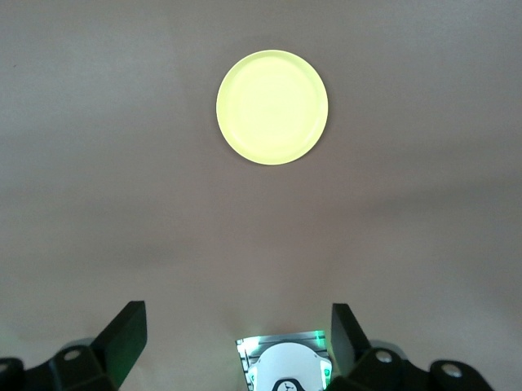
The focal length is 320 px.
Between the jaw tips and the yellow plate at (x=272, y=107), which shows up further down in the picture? The jaw tips.
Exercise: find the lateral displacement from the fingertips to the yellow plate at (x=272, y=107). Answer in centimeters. Right: 3.1 cm.
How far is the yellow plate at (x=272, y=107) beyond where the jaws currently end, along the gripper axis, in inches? Roughly 15.4 in.
